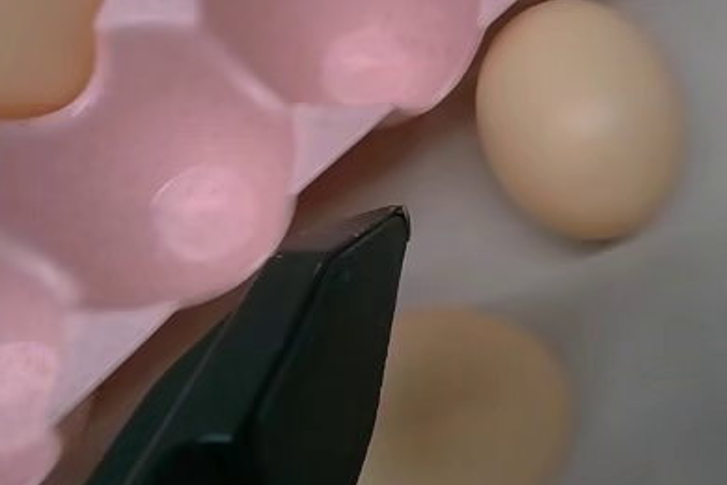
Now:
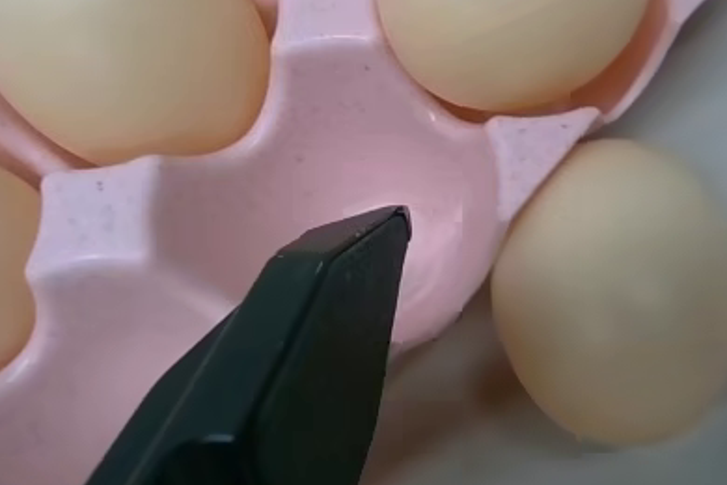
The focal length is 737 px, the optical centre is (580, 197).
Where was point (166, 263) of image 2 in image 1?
[211, 32]
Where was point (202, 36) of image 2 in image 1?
out of view
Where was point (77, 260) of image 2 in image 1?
[136, 22]
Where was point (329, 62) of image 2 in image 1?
out of view
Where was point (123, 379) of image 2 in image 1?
[161, 132]
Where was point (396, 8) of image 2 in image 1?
out of view
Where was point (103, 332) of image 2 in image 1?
[150, 87]
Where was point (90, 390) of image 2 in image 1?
[134, 137]
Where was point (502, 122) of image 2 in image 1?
out of view
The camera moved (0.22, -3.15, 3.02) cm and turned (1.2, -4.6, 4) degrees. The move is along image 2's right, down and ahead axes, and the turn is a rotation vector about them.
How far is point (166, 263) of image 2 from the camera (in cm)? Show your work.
In image 1: (211, 32)
Lens distortion: small
Corrected for the turn = (211, 32) rotated by (-1.2, 4.6, -4) degrees = (274, 77)
Disparity in y = 77 − 263 = -186 px
Pixels from centre = 77 − 197 = -120 px
Depth = (focal length × move down − pixels from centre × move ahead) ÷ disparity = (737 × (-3.15) − (-120) × 3.02) ÷ (-186) = (-2321.55 − (-362.4)) ÷ (-186) = -1959.15 ÷ (-186) = 10.5 cm
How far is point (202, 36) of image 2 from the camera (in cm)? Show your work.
In image 1: out of view, so can't triangulate
Depth by eye ≈ 11.6 cm
